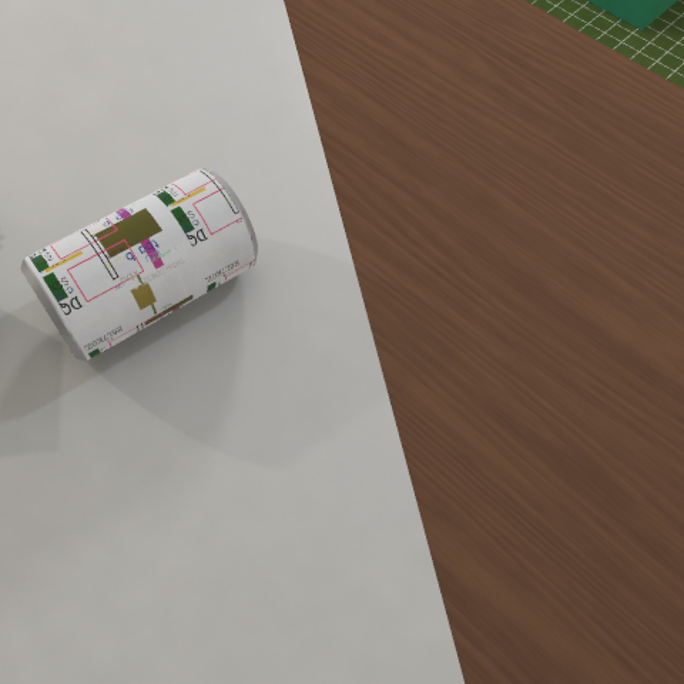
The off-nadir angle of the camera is 29 deg.
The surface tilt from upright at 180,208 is 84 deg.
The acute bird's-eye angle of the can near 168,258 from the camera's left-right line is 37 deg.
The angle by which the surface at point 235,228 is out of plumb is 41 deg.
